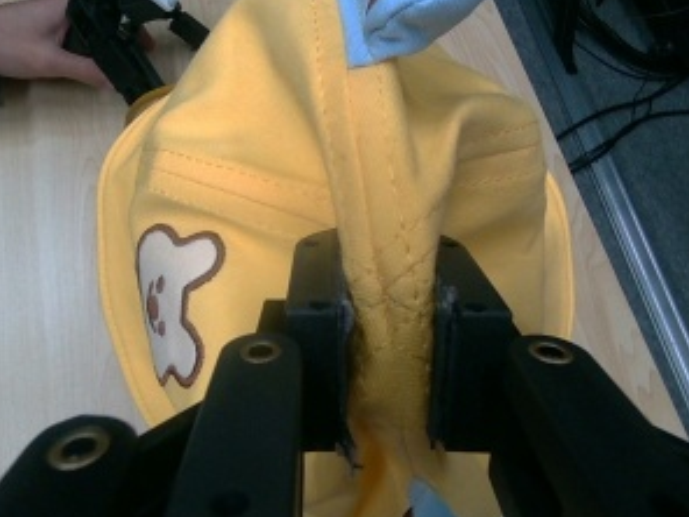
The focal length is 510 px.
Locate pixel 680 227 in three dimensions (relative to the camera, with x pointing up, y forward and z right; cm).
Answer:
(8.3, 135.0, 87.9)

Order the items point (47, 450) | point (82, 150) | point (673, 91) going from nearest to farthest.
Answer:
point (47, 450) < point (82, 150) < point (673, 91)

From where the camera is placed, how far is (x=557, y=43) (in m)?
1.440

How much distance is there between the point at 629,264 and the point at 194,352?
1373mm

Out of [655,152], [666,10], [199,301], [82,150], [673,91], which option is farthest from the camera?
[673,91]

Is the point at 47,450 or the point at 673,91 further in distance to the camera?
the point at 673,91

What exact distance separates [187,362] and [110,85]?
1.284ft

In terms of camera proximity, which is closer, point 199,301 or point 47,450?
point 47,450

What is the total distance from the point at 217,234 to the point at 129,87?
1.170ft

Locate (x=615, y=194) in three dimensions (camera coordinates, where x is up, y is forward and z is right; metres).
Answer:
(0.168, 1.342, 0.707)

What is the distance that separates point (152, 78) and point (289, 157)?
36.3 centimetres

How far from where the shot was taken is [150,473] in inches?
2.47

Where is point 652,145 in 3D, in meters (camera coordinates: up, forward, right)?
(0.314, 1.426, 0.855)

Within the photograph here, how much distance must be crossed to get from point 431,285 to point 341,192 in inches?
0.90

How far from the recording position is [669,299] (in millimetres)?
1268

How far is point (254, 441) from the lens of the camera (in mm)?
56

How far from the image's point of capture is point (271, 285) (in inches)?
4.70

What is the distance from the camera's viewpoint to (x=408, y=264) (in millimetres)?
88

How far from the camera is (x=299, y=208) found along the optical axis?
117 mm

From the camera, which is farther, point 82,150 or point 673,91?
point 673,91

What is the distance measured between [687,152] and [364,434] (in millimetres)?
1692

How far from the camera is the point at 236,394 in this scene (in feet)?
0.206

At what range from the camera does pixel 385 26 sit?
81 millimetres
